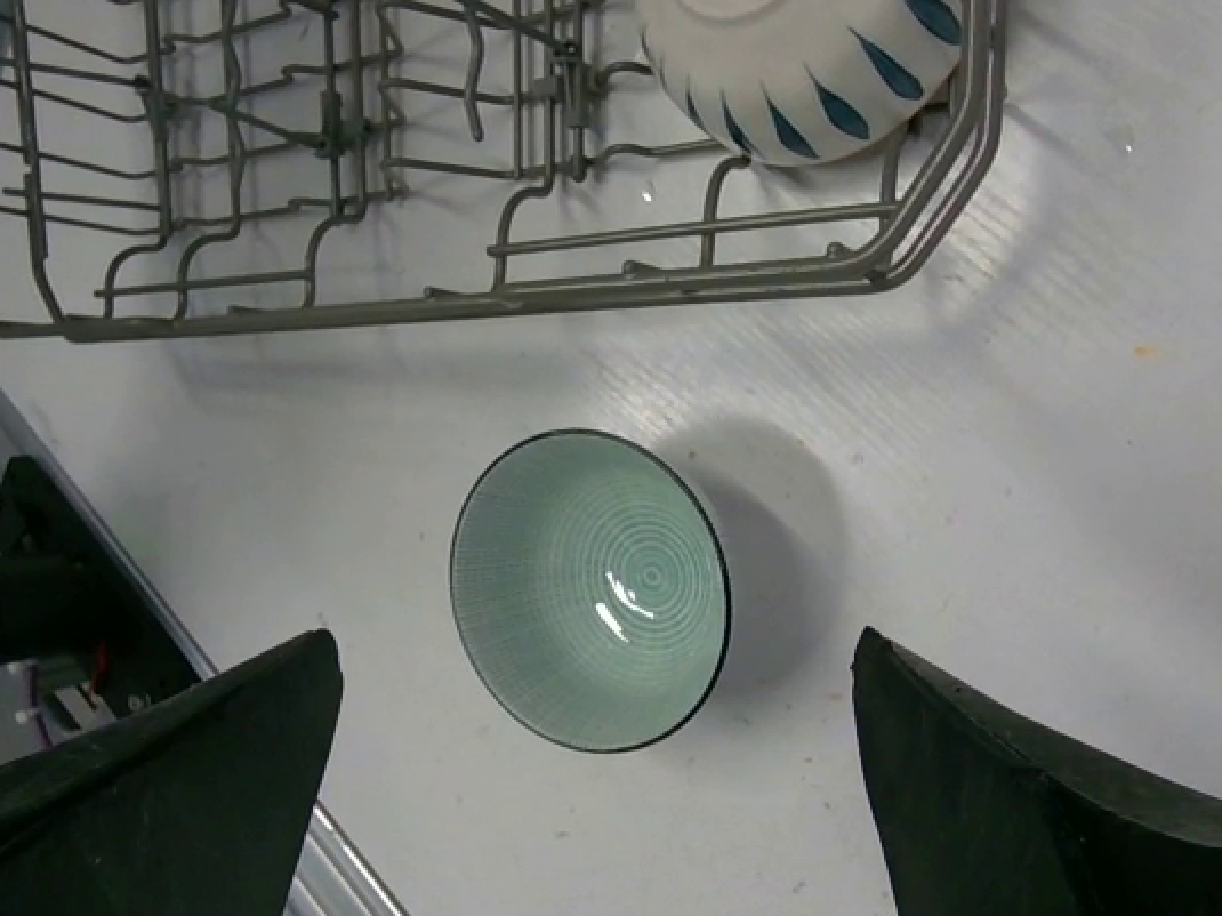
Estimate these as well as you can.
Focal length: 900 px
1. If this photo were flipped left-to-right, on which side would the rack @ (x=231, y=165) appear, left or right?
right
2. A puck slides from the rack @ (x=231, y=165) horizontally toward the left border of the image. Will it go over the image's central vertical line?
no
